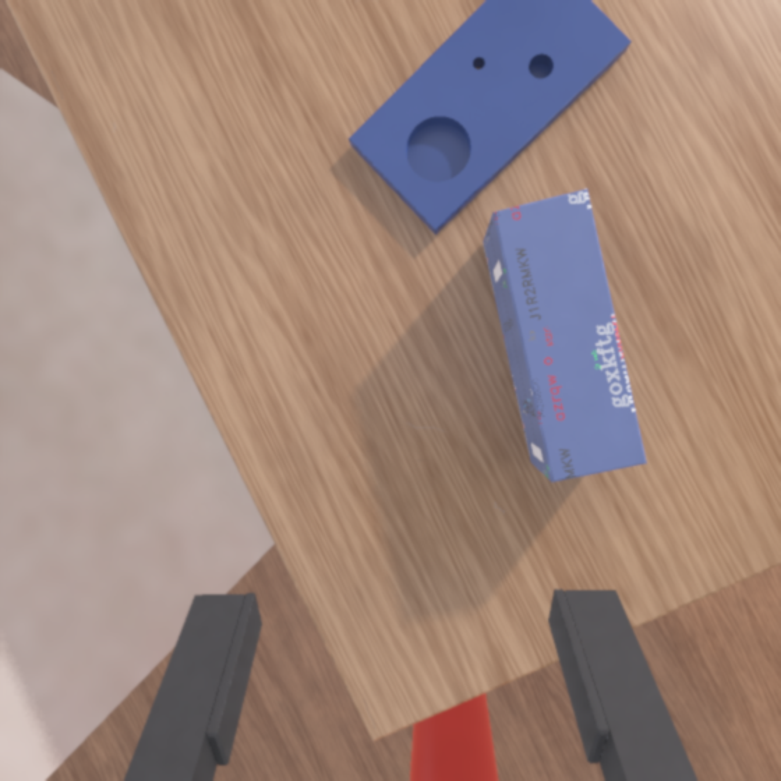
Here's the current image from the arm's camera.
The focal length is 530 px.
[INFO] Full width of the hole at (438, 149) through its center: 3 centimetres
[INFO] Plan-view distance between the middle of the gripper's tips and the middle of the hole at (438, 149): 15 centimetres
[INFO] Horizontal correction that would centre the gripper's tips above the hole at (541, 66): 19 centimetres
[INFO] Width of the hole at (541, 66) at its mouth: 1 centimetre
